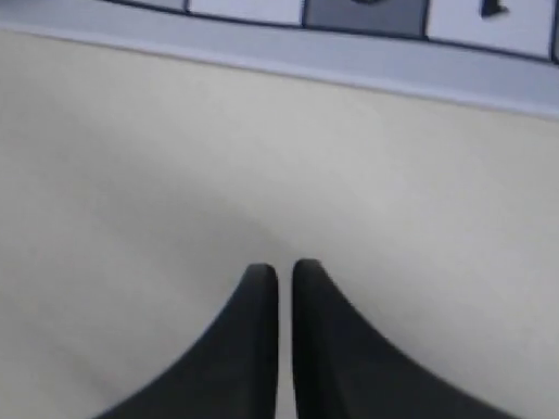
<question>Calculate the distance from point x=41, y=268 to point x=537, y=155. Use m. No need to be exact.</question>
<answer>0.19 metres</answer>
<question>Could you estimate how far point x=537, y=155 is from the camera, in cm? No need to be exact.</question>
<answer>20 centimetres</answer>
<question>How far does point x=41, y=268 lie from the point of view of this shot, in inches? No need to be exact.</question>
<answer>8 inches</answer>
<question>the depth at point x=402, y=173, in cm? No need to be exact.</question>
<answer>20 centimetres</answer>
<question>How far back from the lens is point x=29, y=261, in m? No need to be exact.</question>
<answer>0.21 metres</answer>
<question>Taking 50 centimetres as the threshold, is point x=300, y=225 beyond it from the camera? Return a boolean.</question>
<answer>false</answer>
